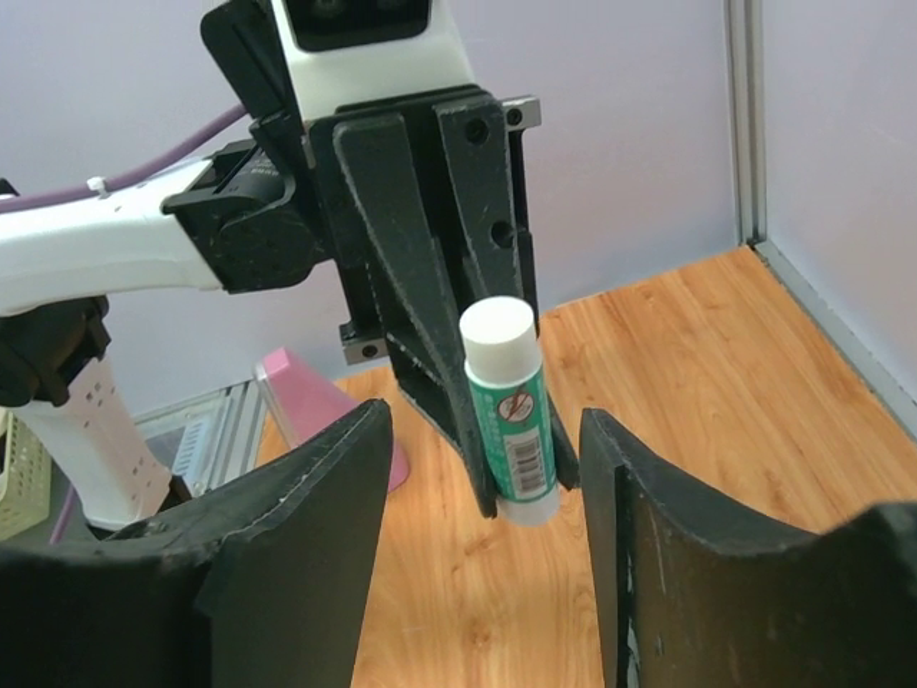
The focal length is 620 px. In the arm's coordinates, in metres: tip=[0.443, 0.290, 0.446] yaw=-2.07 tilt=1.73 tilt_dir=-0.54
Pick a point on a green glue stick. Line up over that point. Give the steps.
Green glue stick: at (503, 366)
Going straight down, the gripper lands at: (508, 474)
Gap right in the picture ≈ 0.007 m
Gap up in the picture ≈ 0.004 m
Picture right, in the arm's axes = (cos(yaw), sin(yaw)) = (cos(-2.07), sin(-2.07)) = (-0.479, -0.878)
Picture up, in the arm's axes = (-sin(yaw), cos(yaw)) = (0.878, -0.479)
Move = gap right · picture right + gap up · picture up = 0.007 · (-0.479, -0.878) + 0.004 · (0.878, -0.479) = (0.000, -0.008) m
Goal = tip + move = (0.443, 0.290) + (0.000, -0.008) = (0.443, 0.282) m
Length of the move = √(0.000² + (-0.008)²) = 0.008 m
Lined up before the move (within 0.02 m)? 0.008 < 0.02, so yes
